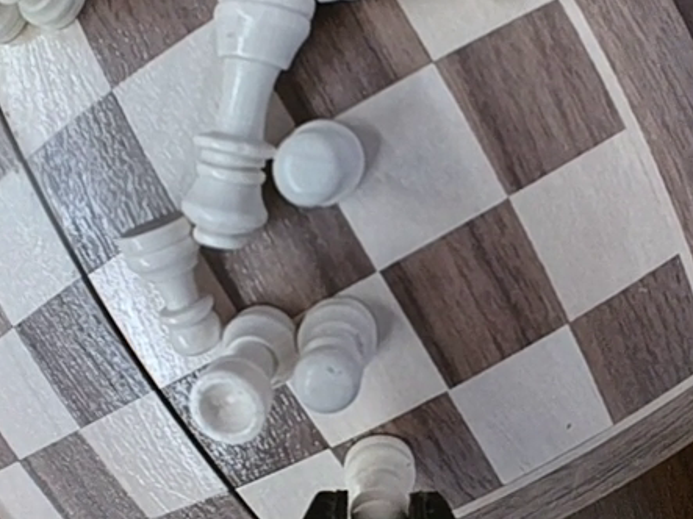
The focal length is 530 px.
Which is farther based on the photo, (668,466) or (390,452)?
(668,466)

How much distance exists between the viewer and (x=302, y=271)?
10.7 centimetres

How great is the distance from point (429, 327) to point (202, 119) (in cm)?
6.3

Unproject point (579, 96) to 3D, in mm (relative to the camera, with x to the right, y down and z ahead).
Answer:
(47, -33, 96)

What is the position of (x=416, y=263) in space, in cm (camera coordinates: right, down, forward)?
(1.4, 0.1, 10.5)

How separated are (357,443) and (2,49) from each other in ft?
0.40

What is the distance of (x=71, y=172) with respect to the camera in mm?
105

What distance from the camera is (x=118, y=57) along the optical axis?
9.9cm

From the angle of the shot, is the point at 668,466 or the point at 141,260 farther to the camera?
the point at 668,466

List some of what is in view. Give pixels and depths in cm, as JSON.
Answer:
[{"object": "small pawn", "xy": [379, 463], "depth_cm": 10.5}]

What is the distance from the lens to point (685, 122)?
0.311 ft

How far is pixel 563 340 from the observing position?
0.350 feet

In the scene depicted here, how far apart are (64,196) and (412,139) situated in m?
0.08

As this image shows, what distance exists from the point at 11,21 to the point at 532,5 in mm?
112

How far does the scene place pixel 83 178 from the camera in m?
0.11

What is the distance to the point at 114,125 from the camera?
0.337 feet

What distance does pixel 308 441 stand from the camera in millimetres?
115
